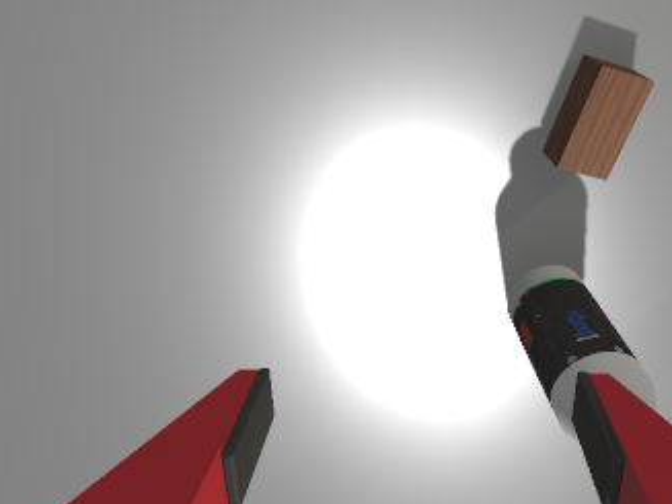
- the bottle at (570, 338) depth: 32cm
- the point at (350, 402) depth: 43cm
- the block at (596, 118) depth: 30cm
- the point at (660, 196) depth: 36cm
- the point at (155, 33) depth: 30cm
- the point at (590, 502) depth: 51cm
- the point at (181, 70) camera depth: 31cm
